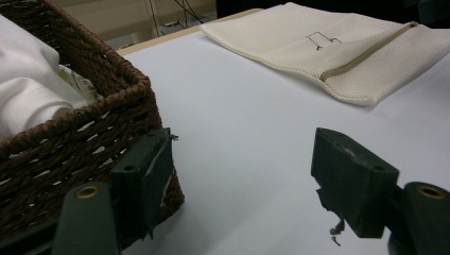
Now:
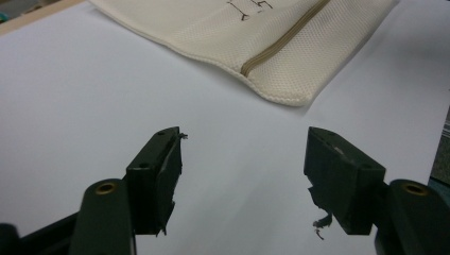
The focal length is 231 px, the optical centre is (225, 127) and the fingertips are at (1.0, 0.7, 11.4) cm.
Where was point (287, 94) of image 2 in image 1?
[356, 95]
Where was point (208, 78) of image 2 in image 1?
[293, 83]
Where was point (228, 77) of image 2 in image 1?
[309, 83]
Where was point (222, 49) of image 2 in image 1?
[304, 64]
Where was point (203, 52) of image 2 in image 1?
[289, 65]
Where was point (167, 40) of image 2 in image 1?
[260, 57]
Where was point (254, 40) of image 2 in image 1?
[330, 60]
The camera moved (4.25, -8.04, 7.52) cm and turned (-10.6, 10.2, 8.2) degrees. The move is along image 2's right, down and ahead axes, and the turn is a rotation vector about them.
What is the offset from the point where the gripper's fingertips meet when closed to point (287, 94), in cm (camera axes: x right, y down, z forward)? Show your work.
In image 1: (356, 95)
Lens distortion: small
Without the rotation = (356, 95) rotated by (10.6, -10.2, -8.2) degrees = (303, 39)
Shift in y = 39 - 94 = -55 px
Pixels from centre = 39 - 127 = -88 px
Depth = (focal length × move down - pixels from centre × move ahead) / shift = (231 × (-8.04) - (-88) × 7.52) / (-55) = (-1857.24 - (-661.76)) / (-55) = -1195.48 / (-55) = 21.7 cm
Right of the camera = (x - centre x) × depth / focal length = (287 - 225) × 21.7 / 231 = 5.8 cm
Down from the camera = (y - centre y) × depth / focal length = (94 - 127) × 21.7 / 231 = -3.1 cm
From the fingertips = (right, down, depth) - fingertips = (5.8, -3.1, 21.7) - (1.0, 0.7, 11.4) = (4.8, -3.8, 10.3) cm
Would the fingertips close on that exact spot? no
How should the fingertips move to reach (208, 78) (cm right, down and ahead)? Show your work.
In image 1: (293, 83)
Lens distortion: small
Without the rotation = (293, 83) rotated by (10.6, -10.2, -8.2) degrees = (243, 32)
Shift in y = 32 - 78 = -46 px
Pixels from centre = 32 - 127 = -95 px
Depth = (focal length × move down - pixels from centre × move ahead) / shift = (231 × (-8.04) - (-95) × 7.52) / (-46) = (-1857.24 - (-714.4)) / (-46) = -1142.84 / (-46) = 24.8 cm
Right of the camera = (x - centre x) × depth / focal length = (208 - 225) × 24.8 / 231 = -1.8 cm
Down from the camera = (y - centre y) × depth / focal length = (78 - 127) × 24.8 / 231 = -5.3 cm
From the fingertips = (right, down, depth) - fingertips = (-1.8, -5.3, 24.8) - (1.0, 0.7, 11.4) = (-2.8, -6.0, 13.4) cm
Would the fingertips close on that exact spot? no
